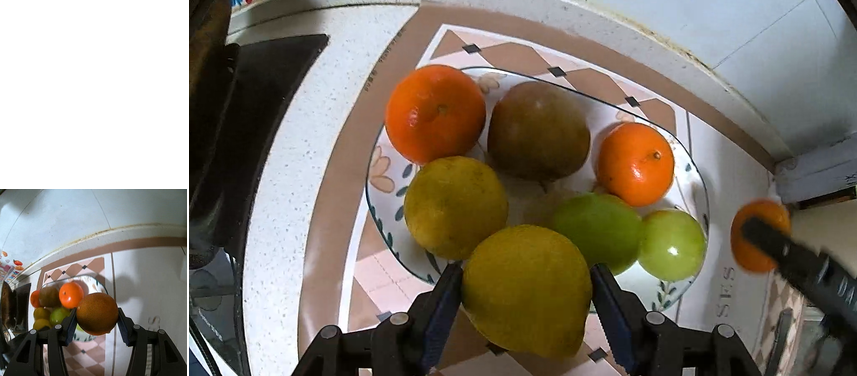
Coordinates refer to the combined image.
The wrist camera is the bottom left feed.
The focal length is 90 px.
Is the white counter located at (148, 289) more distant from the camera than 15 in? no
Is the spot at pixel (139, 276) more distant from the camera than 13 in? no
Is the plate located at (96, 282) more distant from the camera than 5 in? yes
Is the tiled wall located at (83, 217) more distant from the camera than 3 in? yes
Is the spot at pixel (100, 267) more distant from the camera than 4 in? yes
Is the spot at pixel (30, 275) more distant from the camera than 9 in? yes
